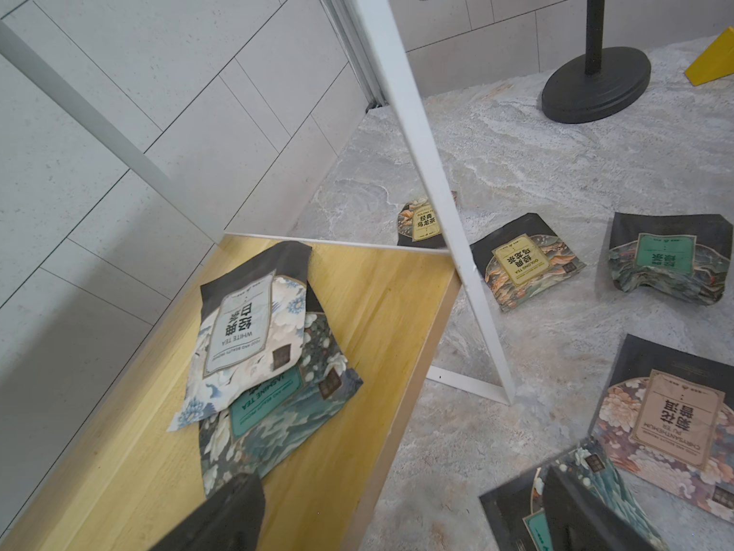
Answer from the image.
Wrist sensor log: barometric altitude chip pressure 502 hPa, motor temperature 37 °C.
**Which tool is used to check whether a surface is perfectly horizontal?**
A spirit level

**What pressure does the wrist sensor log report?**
502 hPa

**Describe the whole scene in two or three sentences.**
A wooden shelf with a white metal frame stands by a pale tiled wall, with two overlapping tea sachets on it. More sachets with floral or wavy patterns and coloured labels are scattered on the grey marbled floor. A round black base with a pole stands near the wall, and dark gripper fingers show at the bottom edge.

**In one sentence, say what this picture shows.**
Several patterned tea sachets lie on a wooden shelf and on the stone-look floor beside it, seen from a gripper's camera.

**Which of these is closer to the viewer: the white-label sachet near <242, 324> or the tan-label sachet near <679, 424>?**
The white-label sachet is the nearer one.

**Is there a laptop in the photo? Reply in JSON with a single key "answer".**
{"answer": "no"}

